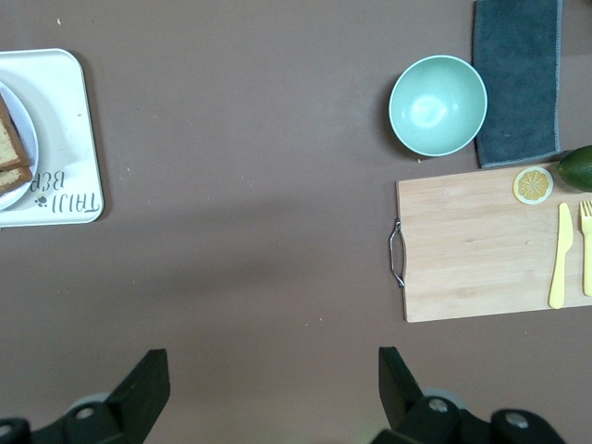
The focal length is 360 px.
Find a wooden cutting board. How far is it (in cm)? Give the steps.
Position in the image: (479, 247)
Endpoints: (490, 171), (504, 312)
Size in pixels = √((504 - 490)² + (312 - 171)²) = 142 px
Real size ≈ 23.4 cm
Depth = focal length · real size / size in pixels = 360 · 23.4 / 142 = 59.3 cm
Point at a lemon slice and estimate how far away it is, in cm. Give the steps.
Position in the image: (533, 182)
Endpoints: (513, 185), (552, 185)
Size in pixels = 552 - 513 = 39 px
Real size ≈ 5.9 cm
Depth = focal length · real size / size in pixels = 360 · 5.9 / 39 = 54.5 cm
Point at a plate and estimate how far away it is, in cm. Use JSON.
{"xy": [21, 119], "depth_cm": 55.0}
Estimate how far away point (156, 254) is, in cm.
59.5
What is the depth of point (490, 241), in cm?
56.1
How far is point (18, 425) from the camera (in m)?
0.10
